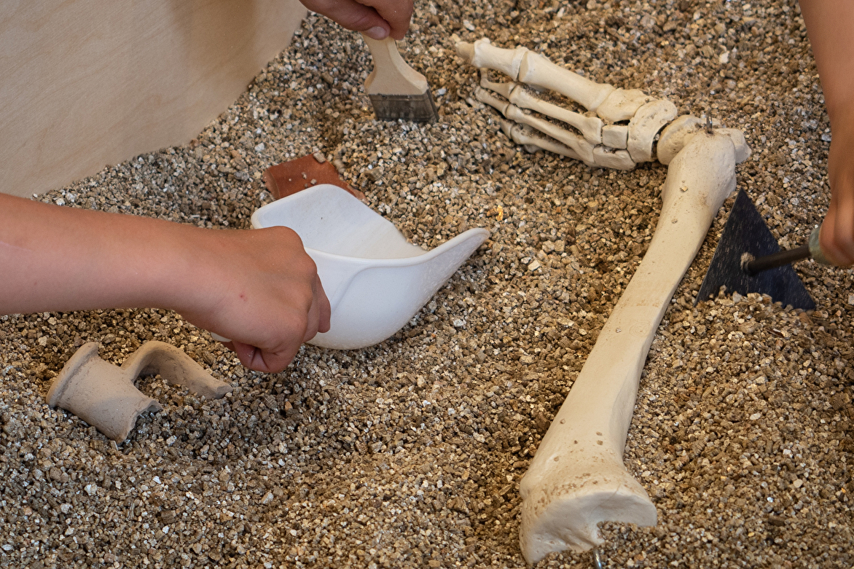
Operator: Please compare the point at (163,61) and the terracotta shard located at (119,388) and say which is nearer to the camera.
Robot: terracotta shard located at (119,388)
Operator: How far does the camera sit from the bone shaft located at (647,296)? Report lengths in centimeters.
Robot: 80.4
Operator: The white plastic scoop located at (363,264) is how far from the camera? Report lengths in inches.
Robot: 31.0
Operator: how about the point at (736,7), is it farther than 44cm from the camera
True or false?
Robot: True
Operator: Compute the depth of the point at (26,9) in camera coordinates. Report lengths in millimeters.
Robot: 839
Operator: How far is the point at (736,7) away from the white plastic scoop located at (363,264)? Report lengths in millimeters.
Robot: 458
